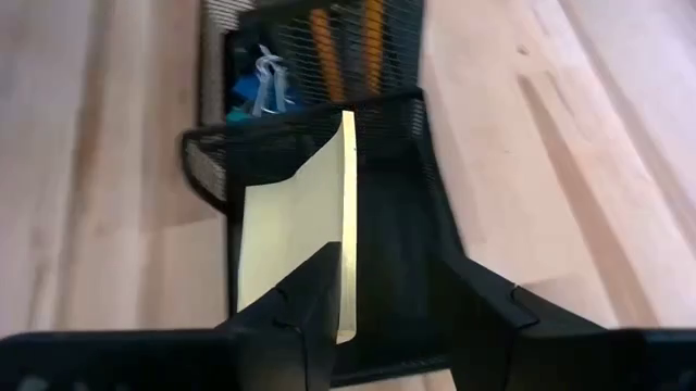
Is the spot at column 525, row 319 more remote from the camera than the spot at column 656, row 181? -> nope
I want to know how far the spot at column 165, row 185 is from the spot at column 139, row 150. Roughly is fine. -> Going straight from the spot at column 165, row 185 to the spot at column 139, row 150 covers 31 mm.
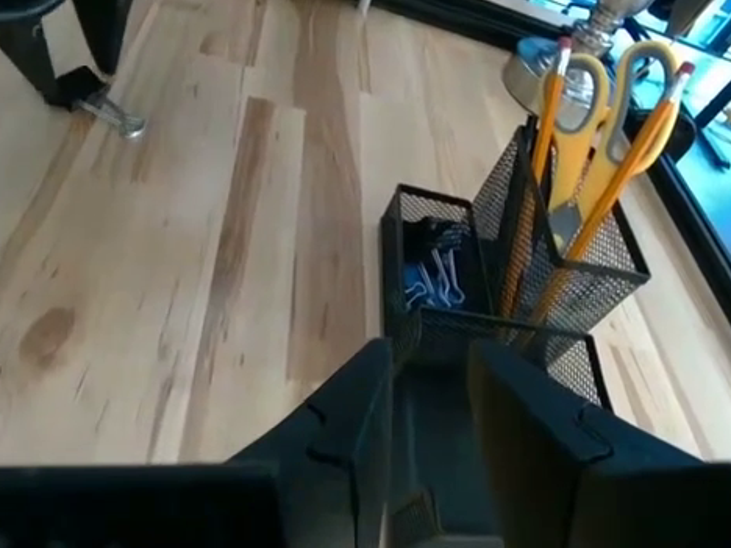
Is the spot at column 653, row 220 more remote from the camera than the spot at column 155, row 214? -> yep
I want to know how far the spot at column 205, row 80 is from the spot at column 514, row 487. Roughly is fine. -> Going straight from the spot at column 205, row 80 to the spot at column 514, row 487 covers 378 mm.
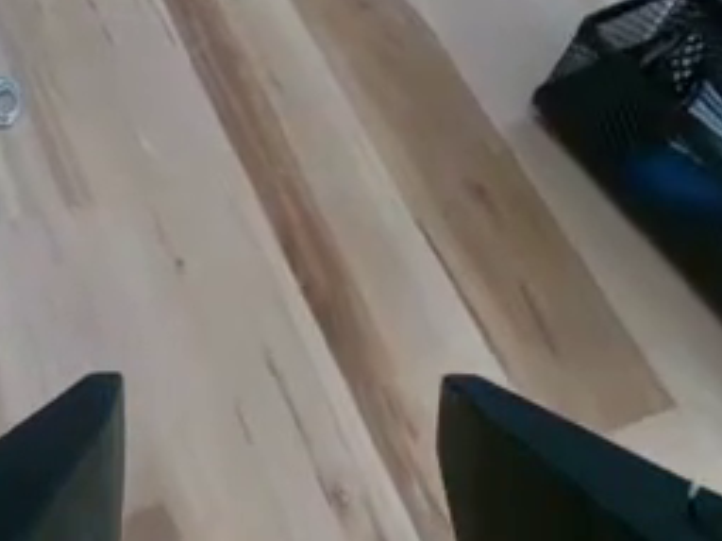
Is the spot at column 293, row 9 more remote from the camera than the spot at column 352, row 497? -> yep
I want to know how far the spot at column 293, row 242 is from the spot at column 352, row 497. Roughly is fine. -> Going straight from the spot at column 293, row 242 to the spot at column 352, row 497 covers 77 mm.
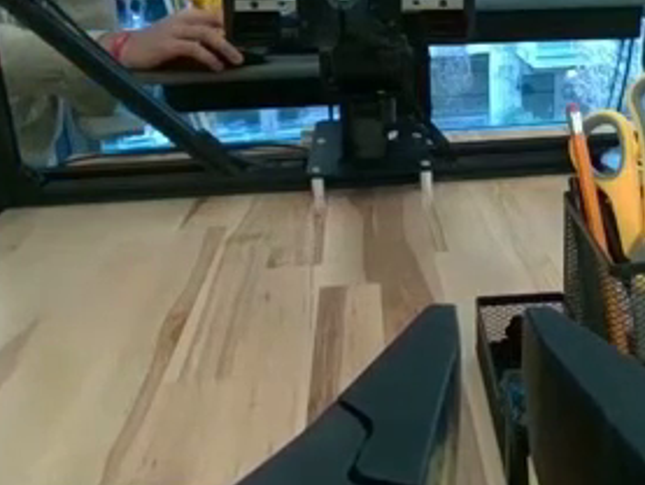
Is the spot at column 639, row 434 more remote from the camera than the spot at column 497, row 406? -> nope
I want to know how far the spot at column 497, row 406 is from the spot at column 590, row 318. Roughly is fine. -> Going straight from the spot at column 497, row 406 to the spot at column 590, row 318 covers 67 mm.
